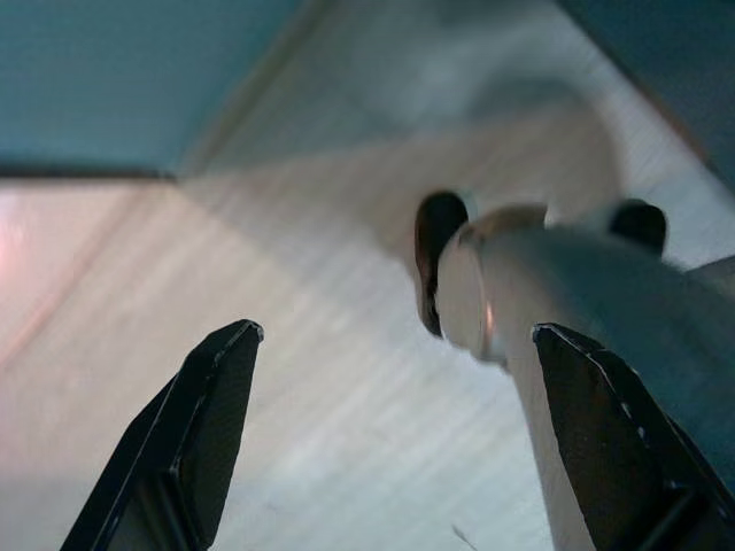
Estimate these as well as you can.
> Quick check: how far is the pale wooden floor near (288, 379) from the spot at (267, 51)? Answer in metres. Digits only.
0.396
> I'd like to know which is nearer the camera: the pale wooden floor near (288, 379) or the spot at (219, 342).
spot at (219, 342)
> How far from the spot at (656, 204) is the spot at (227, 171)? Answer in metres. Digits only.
0.507
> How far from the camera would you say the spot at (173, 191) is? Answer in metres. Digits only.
0.583
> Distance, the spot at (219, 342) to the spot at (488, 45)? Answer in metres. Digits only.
0.538
